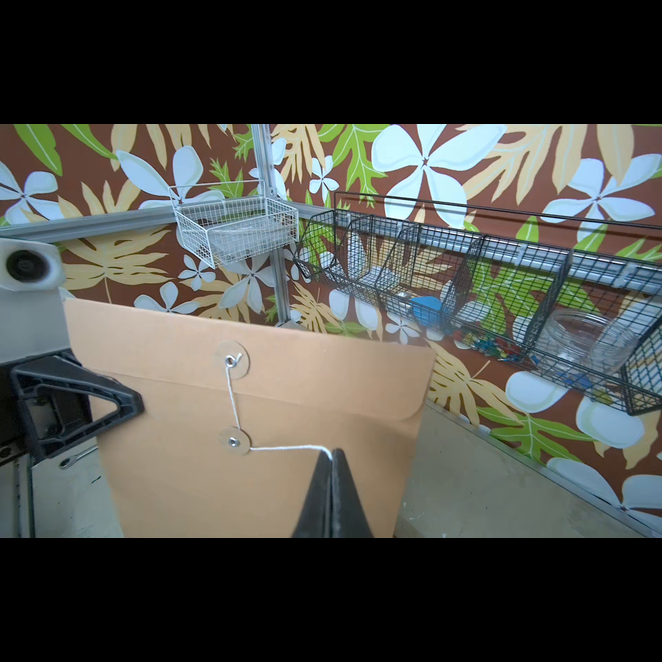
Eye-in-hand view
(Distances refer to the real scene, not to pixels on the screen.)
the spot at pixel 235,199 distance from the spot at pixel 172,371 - 64.9 cm.
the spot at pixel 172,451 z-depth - 17.1 cm.
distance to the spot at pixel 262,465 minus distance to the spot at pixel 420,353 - 3.5 cm.
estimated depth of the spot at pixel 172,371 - 15.0 cm.
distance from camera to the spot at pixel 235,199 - 65.6 cm.
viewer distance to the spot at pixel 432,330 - 56.0 cm.
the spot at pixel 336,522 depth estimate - 6.2 cm.
